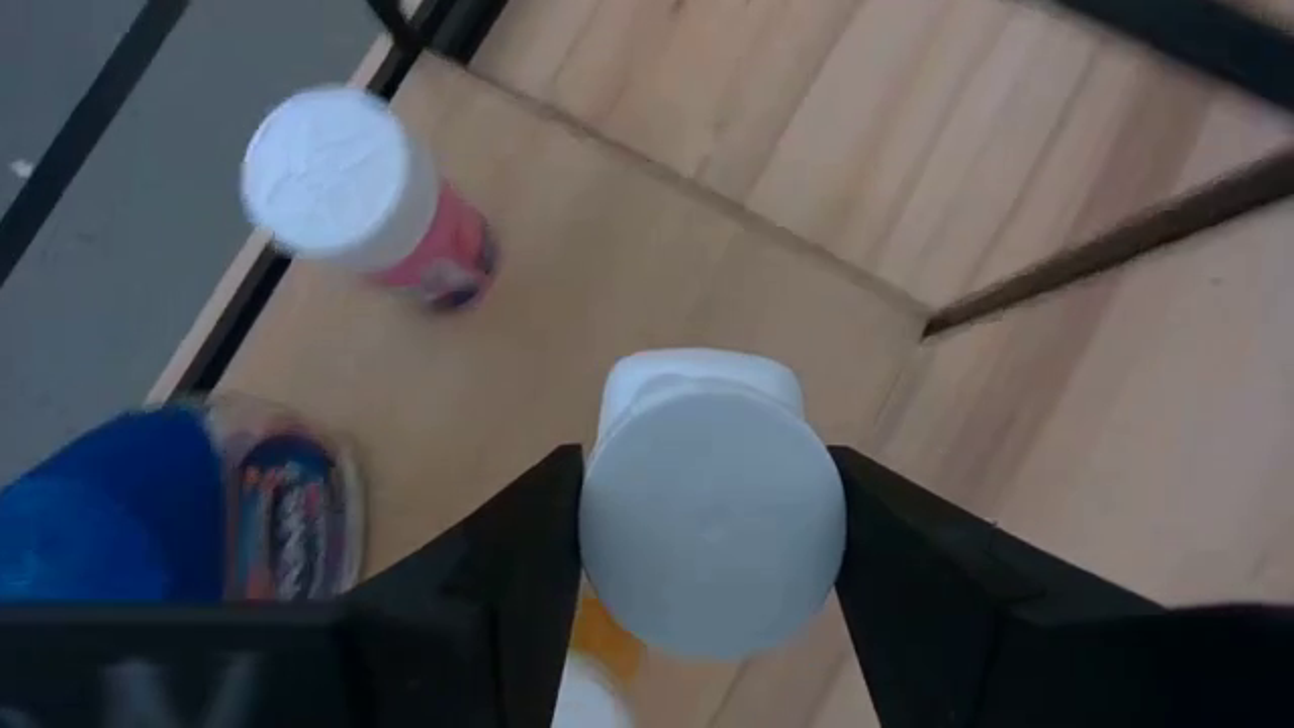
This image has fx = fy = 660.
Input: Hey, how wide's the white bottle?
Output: 3.7 cm
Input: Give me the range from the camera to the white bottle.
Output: 9.2 cm
